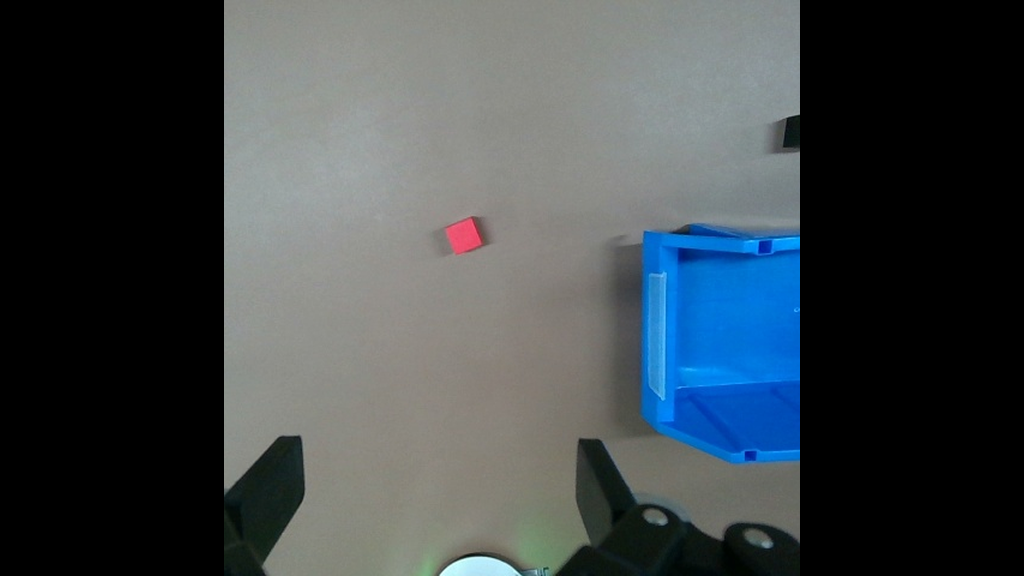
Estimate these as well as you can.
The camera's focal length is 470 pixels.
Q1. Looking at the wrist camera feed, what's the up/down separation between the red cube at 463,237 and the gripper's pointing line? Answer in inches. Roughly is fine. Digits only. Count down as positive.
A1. -4

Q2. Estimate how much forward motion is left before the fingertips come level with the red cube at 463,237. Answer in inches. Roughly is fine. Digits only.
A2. 16

